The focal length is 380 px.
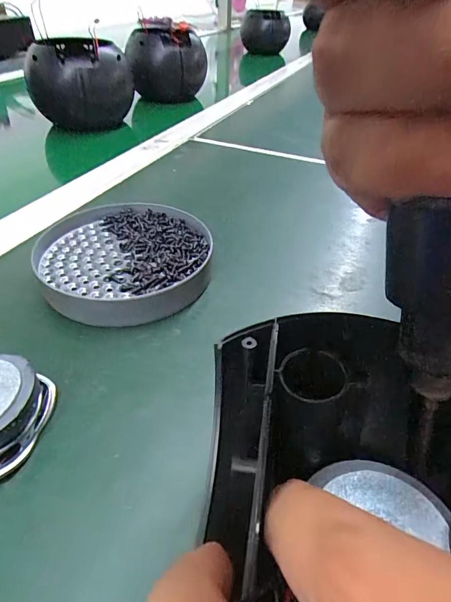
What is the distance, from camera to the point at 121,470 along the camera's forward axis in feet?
0.52

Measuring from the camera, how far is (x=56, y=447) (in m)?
0.17

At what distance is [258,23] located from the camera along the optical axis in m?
0.90

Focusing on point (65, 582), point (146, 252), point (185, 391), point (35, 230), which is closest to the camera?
point (65, 582)

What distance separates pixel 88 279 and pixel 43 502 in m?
0.13

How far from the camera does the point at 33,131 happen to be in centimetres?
85.3

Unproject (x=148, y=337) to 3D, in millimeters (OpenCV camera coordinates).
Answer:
(-43, 21, 215)

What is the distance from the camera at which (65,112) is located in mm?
475

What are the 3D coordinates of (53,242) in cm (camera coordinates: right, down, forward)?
(-11.7, -4.0, 25.9)

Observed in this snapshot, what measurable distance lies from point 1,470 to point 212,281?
0.498ft

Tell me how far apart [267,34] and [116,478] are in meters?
1.11

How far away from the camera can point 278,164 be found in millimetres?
419

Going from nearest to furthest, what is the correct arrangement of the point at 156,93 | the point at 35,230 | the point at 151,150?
the point at 35,230 → the point at 151,150 → the point at 156,93

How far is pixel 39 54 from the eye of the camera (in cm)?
40.9

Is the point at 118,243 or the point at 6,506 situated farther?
the point at 118,243

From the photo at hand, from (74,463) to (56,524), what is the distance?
0.02 m

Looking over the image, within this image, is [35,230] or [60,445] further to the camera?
[35,230]

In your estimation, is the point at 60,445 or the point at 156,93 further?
the point at 156,93

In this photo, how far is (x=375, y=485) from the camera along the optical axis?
0.11m

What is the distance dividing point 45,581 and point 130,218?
218 millimetres

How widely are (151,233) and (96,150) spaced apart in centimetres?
33.0

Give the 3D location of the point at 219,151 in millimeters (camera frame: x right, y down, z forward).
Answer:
(-7, -174, 444)

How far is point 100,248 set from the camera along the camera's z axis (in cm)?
26.1
